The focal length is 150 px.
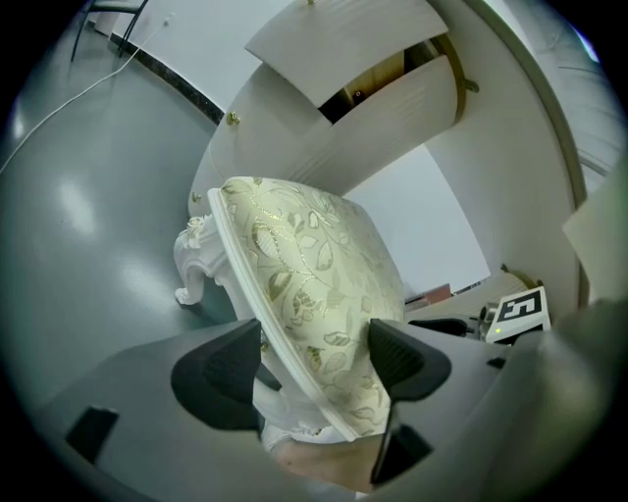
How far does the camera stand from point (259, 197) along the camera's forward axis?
0.283 feet

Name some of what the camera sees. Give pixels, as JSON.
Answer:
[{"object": "carved white leg", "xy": [191, 260]}]

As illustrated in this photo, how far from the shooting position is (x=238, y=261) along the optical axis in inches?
3.09

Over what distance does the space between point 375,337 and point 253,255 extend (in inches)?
3.41

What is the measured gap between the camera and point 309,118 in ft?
0.567

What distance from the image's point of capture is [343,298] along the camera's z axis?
0.092 meters

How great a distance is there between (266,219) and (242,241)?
0.019m

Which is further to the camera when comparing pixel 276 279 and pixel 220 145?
pixel 220 145

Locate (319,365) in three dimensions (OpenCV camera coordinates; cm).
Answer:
(0.3, 6.6, 7.1)

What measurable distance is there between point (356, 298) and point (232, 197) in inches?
4.19

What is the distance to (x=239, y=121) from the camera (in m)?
0.202

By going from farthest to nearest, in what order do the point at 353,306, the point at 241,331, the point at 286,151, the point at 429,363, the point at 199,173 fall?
the point at 199,173 → the point at 286,151 → the point at 353,306 → the point at 241,331 → the point at 429,363

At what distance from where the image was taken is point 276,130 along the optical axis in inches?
7.59

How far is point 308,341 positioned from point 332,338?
0.043 ft

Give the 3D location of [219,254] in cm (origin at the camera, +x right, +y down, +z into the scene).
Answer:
(-6.8, 0.3, 9.6)

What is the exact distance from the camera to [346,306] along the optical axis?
90 mm

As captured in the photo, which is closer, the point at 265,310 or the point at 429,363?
the point at 429,363

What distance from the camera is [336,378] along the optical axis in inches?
2.75
